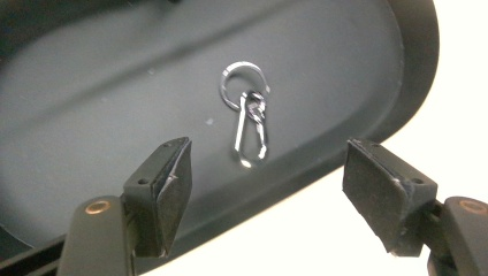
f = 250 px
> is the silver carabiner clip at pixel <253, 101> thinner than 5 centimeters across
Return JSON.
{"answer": true}
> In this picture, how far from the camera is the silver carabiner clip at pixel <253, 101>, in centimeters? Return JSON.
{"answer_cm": 16.7}
